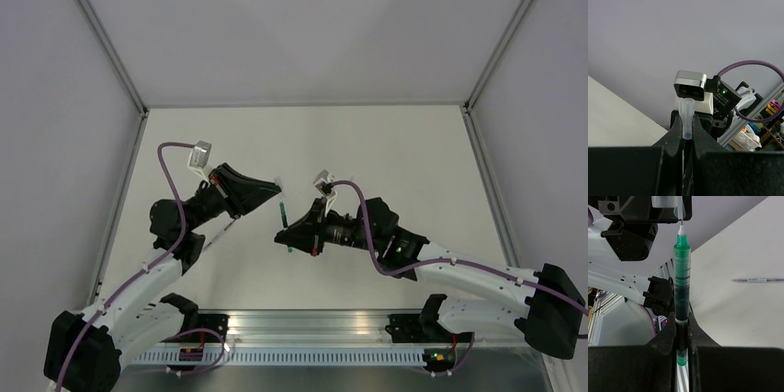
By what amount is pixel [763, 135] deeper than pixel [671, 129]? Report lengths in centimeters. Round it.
405 centimetres
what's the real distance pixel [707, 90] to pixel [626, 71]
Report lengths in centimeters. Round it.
67 centimetres
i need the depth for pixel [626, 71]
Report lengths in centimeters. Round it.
80 centimetres
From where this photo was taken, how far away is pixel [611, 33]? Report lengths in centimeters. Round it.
75 centimetres
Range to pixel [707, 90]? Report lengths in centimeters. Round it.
23 centimetres
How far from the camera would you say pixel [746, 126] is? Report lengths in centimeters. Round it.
134 centimetres
